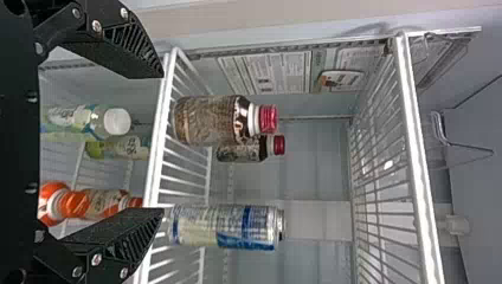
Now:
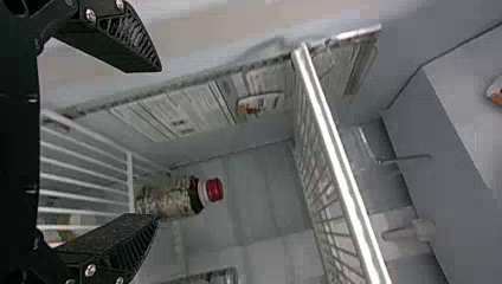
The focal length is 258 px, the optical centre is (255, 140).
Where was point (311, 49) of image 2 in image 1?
[408, 38]
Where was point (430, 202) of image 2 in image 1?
[471, 203]
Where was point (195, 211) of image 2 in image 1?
[260, 158]
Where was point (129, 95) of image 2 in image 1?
[239, 48]
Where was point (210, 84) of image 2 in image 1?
[306, 53]
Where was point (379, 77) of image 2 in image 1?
[457, 76]
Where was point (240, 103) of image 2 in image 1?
[323, 75]
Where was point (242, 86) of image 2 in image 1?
[331, 60]
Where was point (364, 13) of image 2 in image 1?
[468, 14]
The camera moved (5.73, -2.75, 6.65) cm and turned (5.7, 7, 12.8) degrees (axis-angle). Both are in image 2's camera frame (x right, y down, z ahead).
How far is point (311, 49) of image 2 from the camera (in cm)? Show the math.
Same point in image 1: (408, 38)
Lens distortion: small
Without the rotation = (408, 38) rotated by (-5.7, -7, -12.8) degrees = (343, 46)
Disparity in x = 343 - 311 = 32 px
Pixels from centre = 343 - 255 = 88 px
Depth = (focal length · move right - pixels from centre · move ahead) / disparity = (258 · 5.73 - 88 · 6.65) / 32 = (1478.34 - 585.2) / 32 = 893.14 / 32 = 27.9 cm
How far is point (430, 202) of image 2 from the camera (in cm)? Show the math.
Same point in image 1: (471, 203)
Lens distortion: small
Without the rotation = (471, 203) rotated by (-5.7, -7, -12.8) degrees = (436, 180)
Disparity in y = 180 - 202 = -22 px
Pixels from centre = 180 - 140 = 40 px
Depth = (focal length · move down - pixels from centre · move ahead) / disparity = (258 · (-2.75) - 40 · 6.65) / (-22) = (-709.5 - 266) / (-22) = -975.5 / (-22) = 44.3 cm
